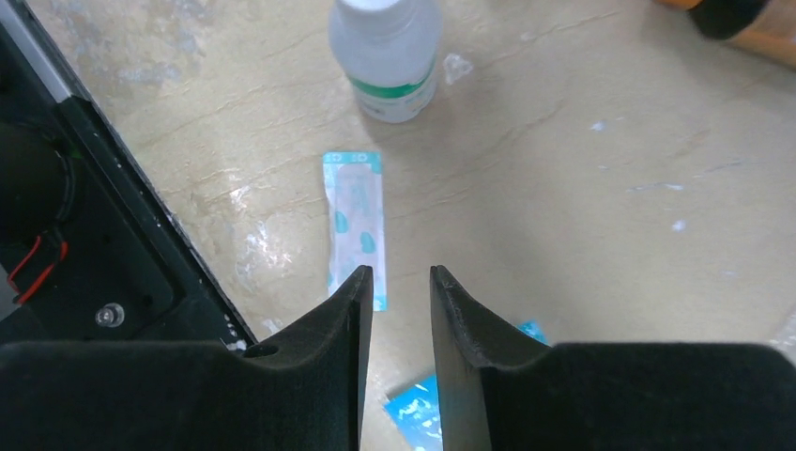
you're the gripper. is the green label less than 6 in from your fingertips? Return a boolean.
Answer:
True
